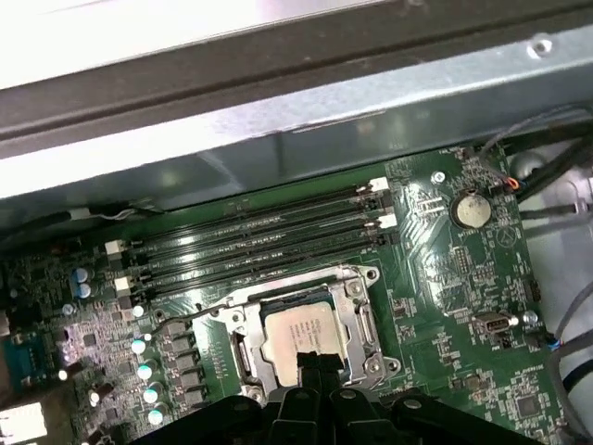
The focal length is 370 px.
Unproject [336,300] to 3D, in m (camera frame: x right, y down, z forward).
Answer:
(0.023, 0.042, 0.208)

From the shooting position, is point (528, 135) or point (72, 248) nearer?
point (72, 248)

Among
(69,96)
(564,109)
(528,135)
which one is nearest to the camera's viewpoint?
(69,96)

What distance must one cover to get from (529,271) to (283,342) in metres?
0.154

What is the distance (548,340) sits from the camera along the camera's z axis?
202 mm

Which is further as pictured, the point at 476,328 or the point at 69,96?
the point at 476,328

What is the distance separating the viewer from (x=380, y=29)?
66mm

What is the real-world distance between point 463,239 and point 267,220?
11.7 cm

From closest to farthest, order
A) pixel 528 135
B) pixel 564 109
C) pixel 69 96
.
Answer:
1. pixel 69 96
2. pixel 564 109
3. pixel 528 135

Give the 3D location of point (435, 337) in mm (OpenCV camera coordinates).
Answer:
(83, 66, 217)

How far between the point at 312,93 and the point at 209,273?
164 millimetres

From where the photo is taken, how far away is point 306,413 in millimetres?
99

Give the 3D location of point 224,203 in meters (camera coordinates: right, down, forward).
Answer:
(-0.042, -0.014, 0.213)

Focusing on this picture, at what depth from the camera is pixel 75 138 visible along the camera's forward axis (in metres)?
0.065

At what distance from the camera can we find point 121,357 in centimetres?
21.2

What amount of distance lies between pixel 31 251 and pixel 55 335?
0.050 meters

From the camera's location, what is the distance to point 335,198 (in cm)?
21.2

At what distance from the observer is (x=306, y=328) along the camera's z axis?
206mm

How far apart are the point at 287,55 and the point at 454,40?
0.031 meters

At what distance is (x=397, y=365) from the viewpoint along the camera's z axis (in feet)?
0.706

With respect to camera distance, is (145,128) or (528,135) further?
(528,135)

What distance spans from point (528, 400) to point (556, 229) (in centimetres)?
10.8

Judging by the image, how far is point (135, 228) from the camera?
0.211m
